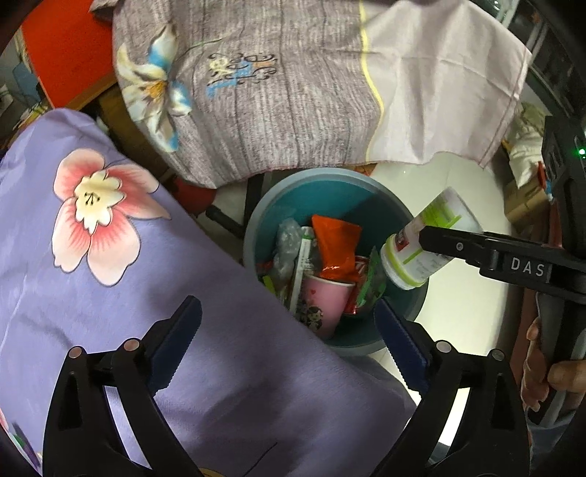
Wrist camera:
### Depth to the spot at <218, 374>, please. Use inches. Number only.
5.0

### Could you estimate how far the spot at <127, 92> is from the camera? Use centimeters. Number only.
26.8

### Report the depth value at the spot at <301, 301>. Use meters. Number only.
0.297

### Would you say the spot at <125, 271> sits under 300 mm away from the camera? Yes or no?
Yes

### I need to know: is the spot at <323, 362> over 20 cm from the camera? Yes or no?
No

